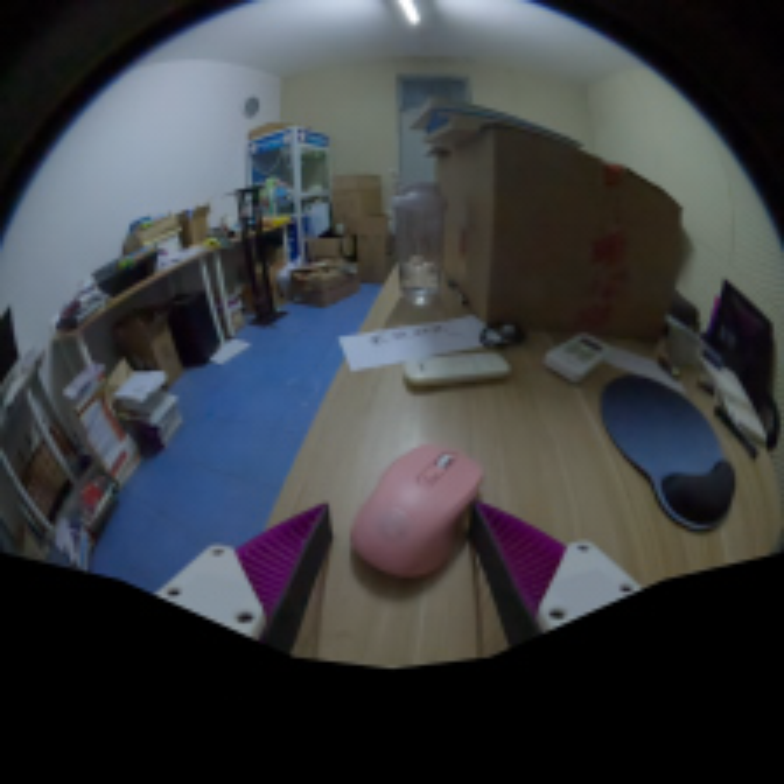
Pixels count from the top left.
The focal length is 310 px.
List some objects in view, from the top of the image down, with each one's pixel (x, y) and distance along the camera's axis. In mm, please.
1. large cardboard box: [355, 197]; 2676 mm
2. clear plastic bottle: [418, 211]; 423 mm
3. large cardboard box: [540, 232]; 345 mm
4. large cardboard box: [372, 232]; 2842 mm
5. black computer tower: [190, 320]; 1628 mm
6. large cardboard box: [145, 341]; 1397 mm
7. white paper sheet: [365, 351]; 392 mm
8. white calculator: [579, 355]; 349 mm
9. white paper sheet: [617, 358]; 378 mm
10. white remote control: [456, 369]; 332 mm
11. white paper sheet: [138, 386]; 1083 mm
12. pink computer mouse: [407, 526]; 152 mm

